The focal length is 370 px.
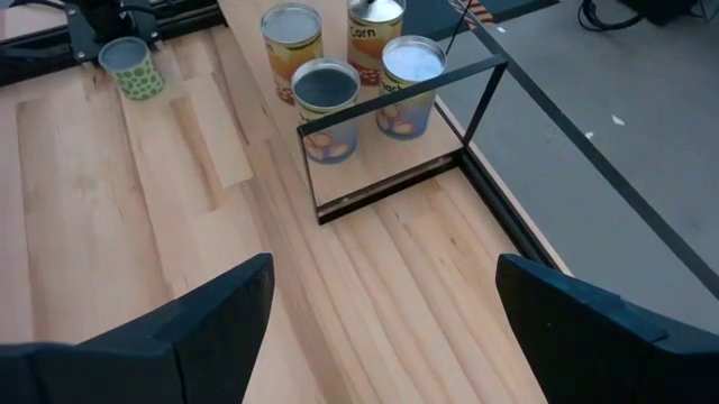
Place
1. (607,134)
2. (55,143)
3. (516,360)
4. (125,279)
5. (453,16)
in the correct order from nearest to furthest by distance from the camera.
(516,360), (125,279), (55,143), (607,134), (453,16)

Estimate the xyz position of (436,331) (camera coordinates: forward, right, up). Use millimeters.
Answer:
(394, 88, -138)

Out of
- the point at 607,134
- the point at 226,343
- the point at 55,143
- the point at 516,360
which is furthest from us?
the point at 607,134

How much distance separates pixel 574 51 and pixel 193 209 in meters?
2.035

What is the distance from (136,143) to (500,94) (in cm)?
157.4

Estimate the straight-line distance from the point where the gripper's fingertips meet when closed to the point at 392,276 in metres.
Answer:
0.320

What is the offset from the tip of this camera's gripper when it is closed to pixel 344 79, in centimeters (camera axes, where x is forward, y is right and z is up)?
(26.0, -2.2, 14.6)

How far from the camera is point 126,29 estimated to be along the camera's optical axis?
547 millimetres

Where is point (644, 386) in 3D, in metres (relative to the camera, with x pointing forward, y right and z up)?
(0.060, 0.048, -0.030)

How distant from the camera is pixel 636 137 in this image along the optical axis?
1580 mm

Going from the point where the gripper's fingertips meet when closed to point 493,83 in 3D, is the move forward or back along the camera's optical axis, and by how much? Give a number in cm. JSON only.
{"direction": "forward", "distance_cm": 24.9}

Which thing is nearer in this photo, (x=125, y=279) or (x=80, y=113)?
(x=125, y=279)

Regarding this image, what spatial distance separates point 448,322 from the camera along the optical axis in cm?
39.9

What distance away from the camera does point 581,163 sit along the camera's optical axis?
1.509m

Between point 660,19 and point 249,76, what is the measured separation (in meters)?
2.332

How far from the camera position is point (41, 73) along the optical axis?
1.785ft

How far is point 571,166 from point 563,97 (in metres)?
0.386

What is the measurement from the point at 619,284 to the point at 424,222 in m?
1.225

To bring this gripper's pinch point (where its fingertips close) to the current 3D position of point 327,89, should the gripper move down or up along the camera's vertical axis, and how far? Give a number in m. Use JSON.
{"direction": "up", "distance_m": 0.133}

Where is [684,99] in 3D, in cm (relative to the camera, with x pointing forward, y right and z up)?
(168.2, 153.7, 49.1)

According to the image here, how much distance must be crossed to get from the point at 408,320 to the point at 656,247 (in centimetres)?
143.7

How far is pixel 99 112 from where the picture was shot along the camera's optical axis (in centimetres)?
51.8

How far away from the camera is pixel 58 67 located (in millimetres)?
549

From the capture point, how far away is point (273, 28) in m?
0.402

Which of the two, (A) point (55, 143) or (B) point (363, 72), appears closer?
(B) point (363, 72)

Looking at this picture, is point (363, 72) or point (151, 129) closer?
point (363, 72)

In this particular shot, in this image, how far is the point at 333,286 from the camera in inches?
16.28
